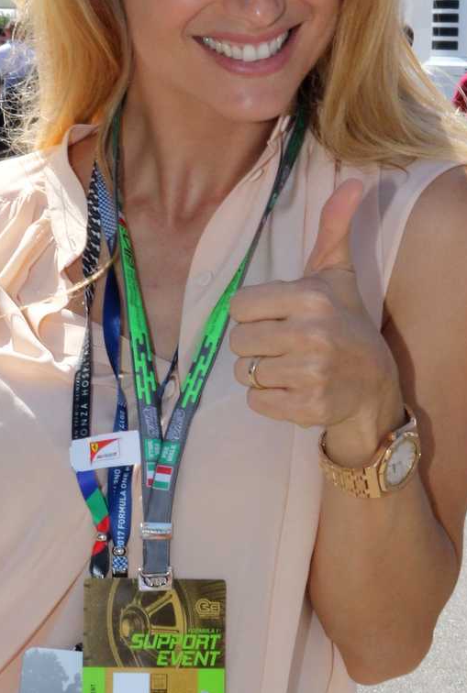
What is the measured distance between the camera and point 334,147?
2024 mm

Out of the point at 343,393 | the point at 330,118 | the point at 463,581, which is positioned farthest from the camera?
the point at 463,581

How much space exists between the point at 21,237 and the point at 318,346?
507 millimetres

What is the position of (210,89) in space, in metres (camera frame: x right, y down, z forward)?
(-0.02, -0.27, 2.07)

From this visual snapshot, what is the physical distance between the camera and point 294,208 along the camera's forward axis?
6.54 feet

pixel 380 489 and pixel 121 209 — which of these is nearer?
pixel 380 489

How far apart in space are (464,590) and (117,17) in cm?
461

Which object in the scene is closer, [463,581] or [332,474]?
[332,474]

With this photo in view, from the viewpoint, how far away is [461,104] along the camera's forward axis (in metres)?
13.0

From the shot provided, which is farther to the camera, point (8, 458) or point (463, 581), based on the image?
point (463, 581)

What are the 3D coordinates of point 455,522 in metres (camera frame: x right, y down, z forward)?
(0.22, 0.18, 1.95)

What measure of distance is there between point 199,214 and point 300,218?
0.16 metres

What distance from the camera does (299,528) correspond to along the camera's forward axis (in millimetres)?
1836

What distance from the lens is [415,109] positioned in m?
2.08

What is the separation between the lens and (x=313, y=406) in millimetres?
1679

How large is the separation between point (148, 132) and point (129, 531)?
0.57 meters

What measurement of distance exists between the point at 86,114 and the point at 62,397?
51 centimetres

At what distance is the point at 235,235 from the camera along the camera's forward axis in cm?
199

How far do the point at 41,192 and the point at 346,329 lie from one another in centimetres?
55

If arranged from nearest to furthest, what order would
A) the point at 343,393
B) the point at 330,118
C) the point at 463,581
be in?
the point at 343,393, the point at 330,118, the point at 463,581

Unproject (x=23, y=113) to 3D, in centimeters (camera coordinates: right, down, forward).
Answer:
(-27, -30, 248)

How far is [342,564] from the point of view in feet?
5.96

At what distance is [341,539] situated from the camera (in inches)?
71.0
